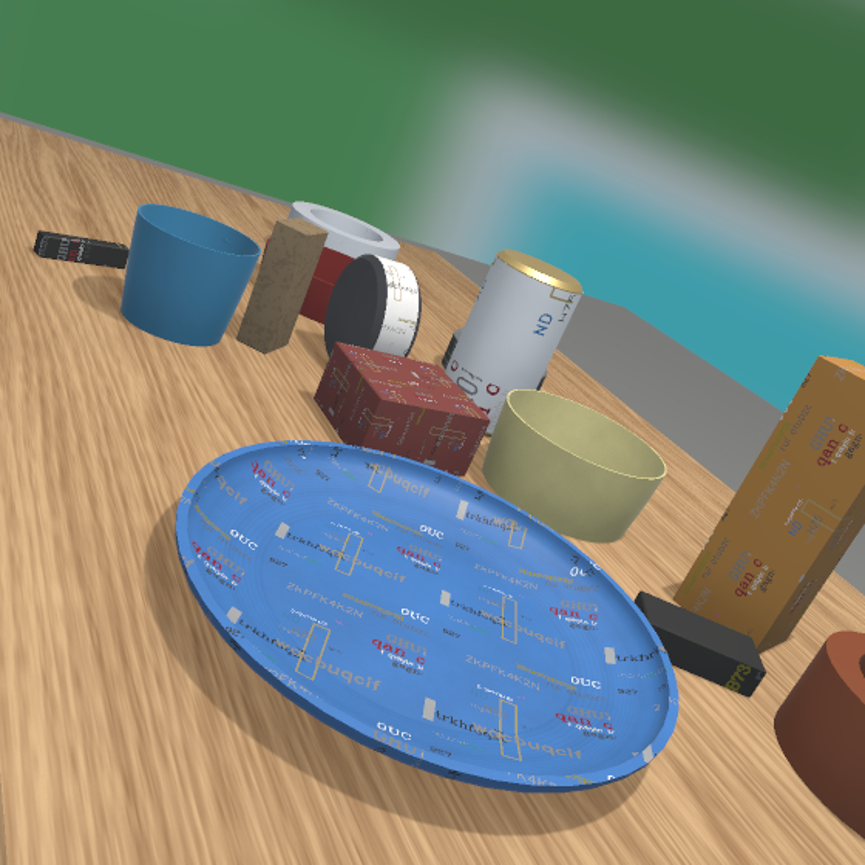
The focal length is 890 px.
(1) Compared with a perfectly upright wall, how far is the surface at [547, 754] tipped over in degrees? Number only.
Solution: 74
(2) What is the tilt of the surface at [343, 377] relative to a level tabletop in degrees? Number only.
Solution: 90
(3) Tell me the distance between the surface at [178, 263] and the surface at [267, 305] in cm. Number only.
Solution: 7.5
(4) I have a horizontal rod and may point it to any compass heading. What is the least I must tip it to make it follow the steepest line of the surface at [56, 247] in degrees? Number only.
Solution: 89
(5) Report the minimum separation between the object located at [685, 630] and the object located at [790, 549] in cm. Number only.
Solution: 1.4
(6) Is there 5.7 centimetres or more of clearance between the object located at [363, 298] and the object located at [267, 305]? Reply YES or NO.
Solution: NO
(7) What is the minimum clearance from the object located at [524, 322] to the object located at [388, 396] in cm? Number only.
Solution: 3.2
